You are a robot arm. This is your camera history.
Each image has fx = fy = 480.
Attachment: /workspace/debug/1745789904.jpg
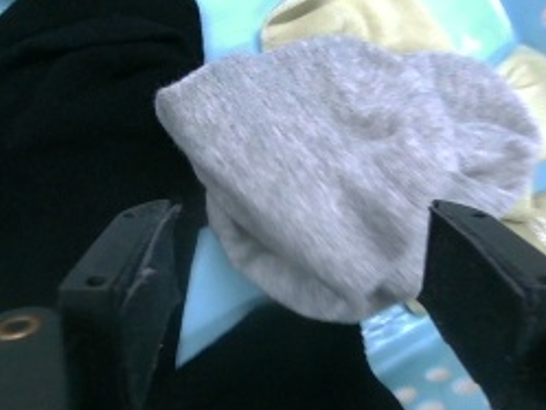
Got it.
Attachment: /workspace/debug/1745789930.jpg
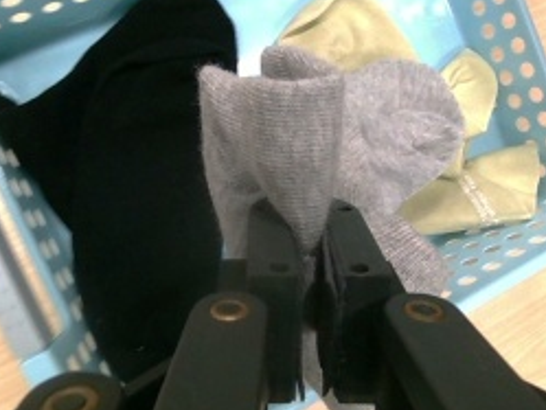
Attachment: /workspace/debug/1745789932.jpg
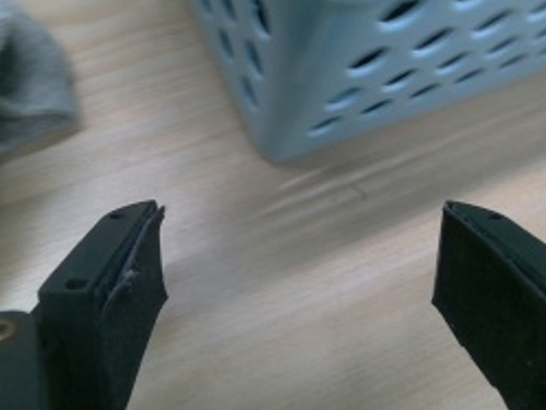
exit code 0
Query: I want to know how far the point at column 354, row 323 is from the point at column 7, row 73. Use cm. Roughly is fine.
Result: 12
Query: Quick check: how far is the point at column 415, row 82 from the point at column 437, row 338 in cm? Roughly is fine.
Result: 7
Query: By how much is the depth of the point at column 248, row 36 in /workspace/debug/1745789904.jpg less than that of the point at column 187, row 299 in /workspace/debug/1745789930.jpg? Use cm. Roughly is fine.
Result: 6
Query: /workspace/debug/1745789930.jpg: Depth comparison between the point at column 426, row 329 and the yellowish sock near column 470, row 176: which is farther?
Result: yellowish sock near column 470, row 176
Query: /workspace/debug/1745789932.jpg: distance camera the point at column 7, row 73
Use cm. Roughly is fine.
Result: 13
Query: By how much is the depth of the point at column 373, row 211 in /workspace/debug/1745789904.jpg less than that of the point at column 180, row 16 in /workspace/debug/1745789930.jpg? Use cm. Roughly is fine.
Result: 9
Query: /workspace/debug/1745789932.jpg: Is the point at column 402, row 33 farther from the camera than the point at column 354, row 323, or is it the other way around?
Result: point at column 354, row 323
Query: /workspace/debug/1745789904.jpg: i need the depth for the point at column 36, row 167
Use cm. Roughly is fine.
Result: 15
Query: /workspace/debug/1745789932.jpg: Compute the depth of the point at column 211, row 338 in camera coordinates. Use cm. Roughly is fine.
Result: 12
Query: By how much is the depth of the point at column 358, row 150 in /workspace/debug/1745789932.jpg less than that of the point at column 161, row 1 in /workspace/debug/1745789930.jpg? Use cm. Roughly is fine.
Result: 9
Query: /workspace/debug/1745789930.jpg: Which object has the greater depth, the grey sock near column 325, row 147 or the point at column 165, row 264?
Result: point at column 165, row 264
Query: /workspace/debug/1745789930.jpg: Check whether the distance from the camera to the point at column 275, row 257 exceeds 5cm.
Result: yes
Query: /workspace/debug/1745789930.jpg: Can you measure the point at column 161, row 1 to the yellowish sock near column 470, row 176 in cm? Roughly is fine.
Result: 20
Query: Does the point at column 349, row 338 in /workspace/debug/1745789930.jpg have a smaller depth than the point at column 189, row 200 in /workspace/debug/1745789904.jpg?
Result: yes
